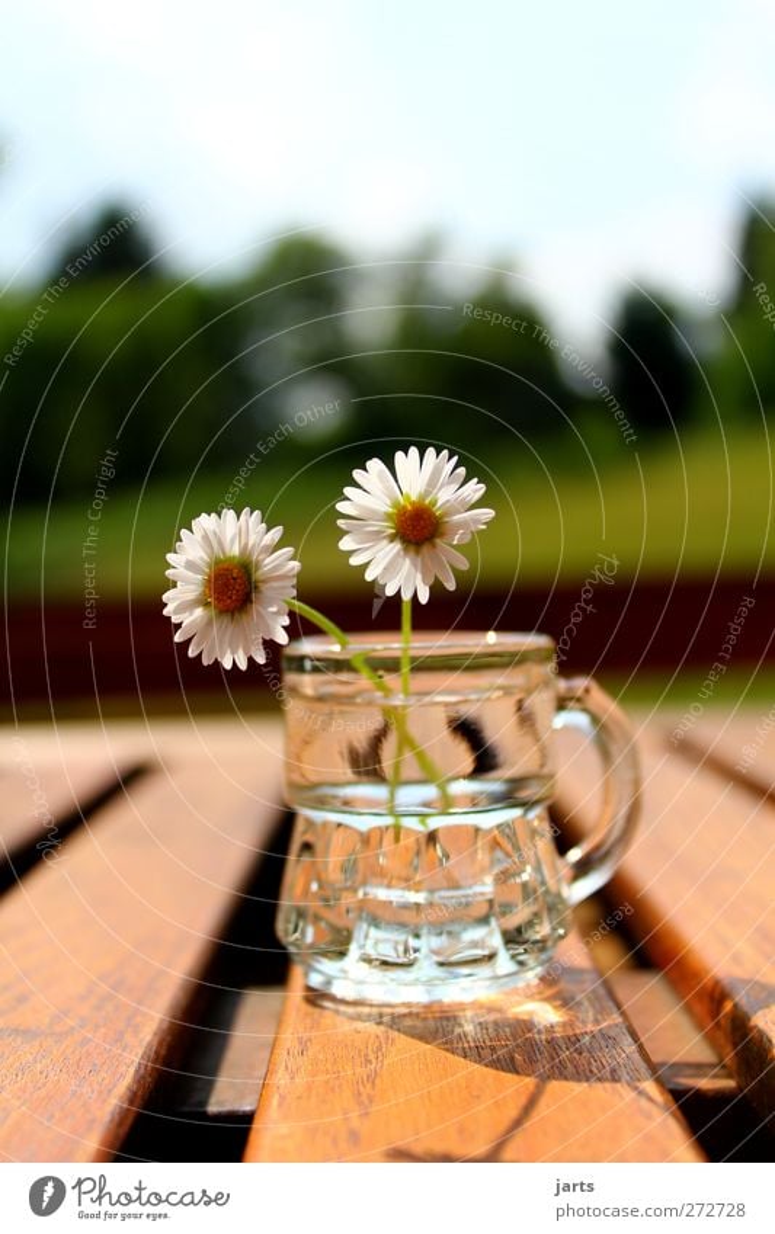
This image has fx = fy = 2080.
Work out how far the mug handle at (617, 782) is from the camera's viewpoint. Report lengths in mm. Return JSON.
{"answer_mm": 330}
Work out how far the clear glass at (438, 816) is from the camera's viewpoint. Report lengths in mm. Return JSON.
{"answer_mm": 307}
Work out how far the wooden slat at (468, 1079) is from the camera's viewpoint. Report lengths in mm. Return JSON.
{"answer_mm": 276}
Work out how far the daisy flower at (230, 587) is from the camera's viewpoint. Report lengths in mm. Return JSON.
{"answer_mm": 294}
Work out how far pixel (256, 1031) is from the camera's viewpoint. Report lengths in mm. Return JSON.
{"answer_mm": 321}
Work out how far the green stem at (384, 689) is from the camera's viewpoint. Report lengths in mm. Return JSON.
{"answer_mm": 304}
